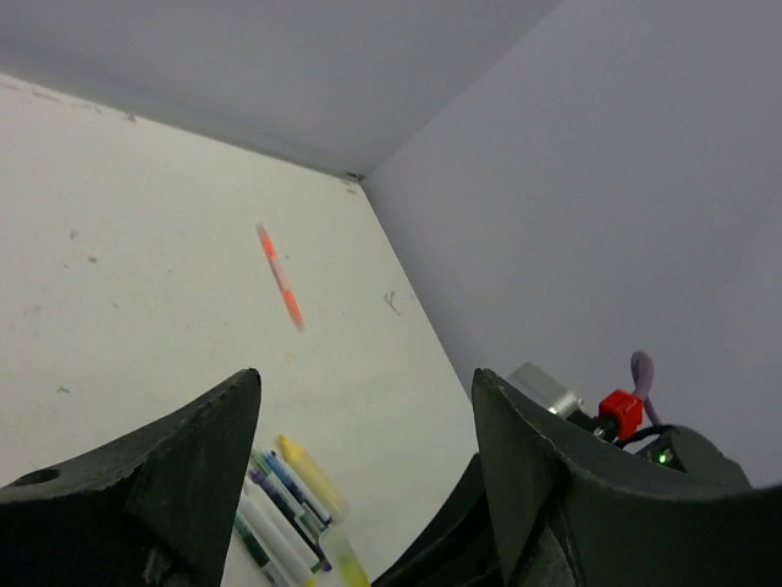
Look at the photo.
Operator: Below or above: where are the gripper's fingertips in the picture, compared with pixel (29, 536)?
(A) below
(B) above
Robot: (B)
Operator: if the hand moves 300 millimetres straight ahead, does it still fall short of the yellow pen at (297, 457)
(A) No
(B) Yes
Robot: (A)
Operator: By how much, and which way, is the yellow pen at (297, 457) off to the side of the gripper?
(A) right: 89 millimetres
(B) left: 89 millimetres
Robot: (B)
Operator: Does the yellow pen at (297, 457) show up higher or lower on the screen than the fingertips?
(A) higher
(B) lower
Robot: (B)
